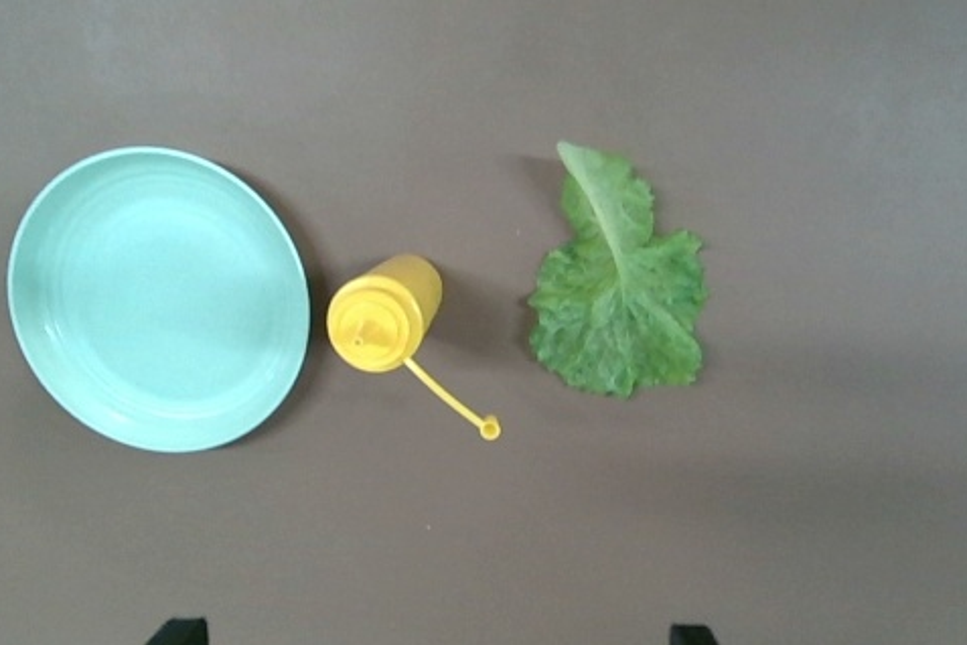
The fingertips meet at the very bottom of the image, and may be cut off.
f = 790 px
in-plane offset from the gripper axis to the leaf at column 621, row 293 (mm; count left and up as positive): [-92, 61]
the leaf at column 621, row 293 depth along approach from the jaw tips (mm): 342
